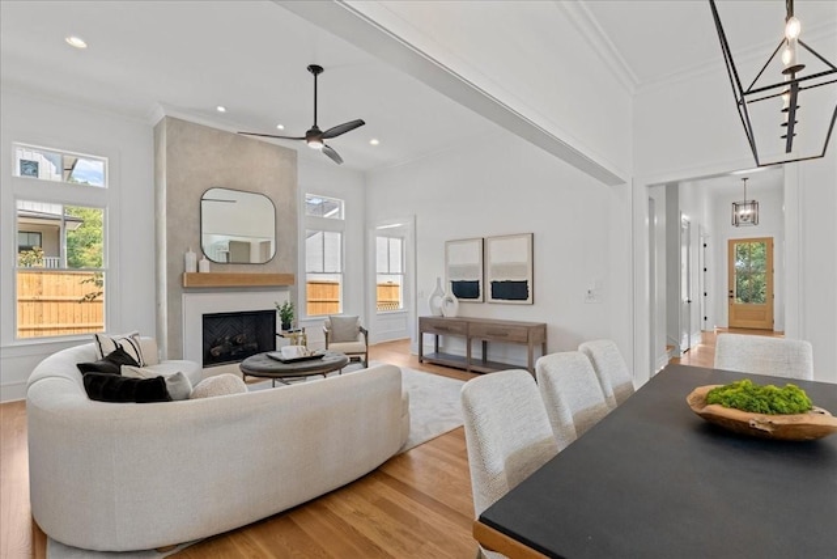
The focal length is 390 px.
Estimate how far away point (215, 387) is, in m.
2.27
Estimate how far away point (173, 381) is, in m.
2.19
